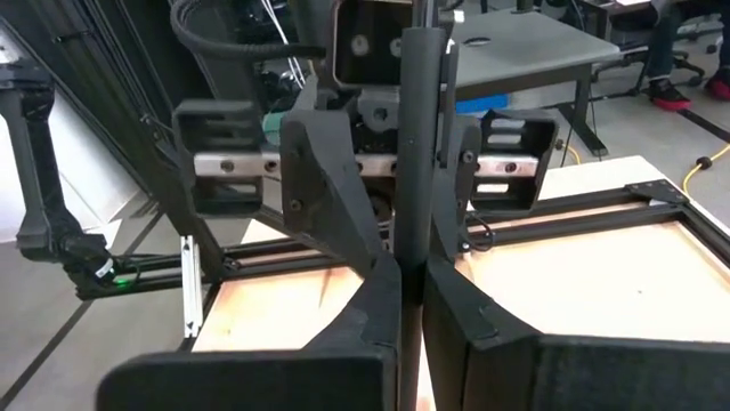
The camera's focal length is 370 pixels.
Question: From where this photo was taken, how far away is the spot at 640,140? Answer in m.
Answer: 2.306 metres

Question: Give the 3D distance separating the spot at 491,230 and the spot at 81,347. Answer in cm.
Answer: 220.1 centimetres

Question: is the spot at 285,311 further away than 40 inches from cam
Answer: No

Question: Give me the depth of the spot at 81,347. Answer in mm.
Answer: 1855 millimetres

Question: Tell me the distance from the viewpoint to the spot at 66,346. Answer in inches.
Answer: 74.2 inches

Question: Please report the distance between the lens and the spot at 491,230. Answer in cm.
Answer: 59.1 centimetres

